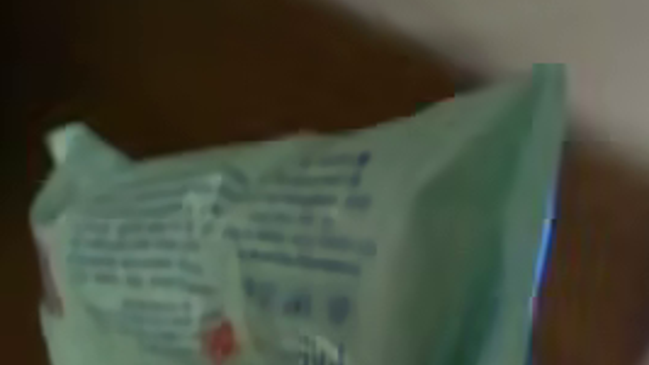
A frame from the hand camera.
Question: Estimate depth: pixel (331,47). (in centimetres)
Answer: 61.2 centimetres

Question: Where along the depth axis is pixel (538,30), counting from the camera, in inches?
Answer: 19.7 inches

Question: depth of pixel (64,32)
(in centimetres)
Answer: 66.7 centimetres

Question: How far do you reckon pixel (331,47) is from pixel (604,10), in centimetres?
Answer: 22.6 centimetres

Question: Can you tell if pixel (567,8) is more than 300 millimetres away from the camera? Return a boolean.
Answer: true

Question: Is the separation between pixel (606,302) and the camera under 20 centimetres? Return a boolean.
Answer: false

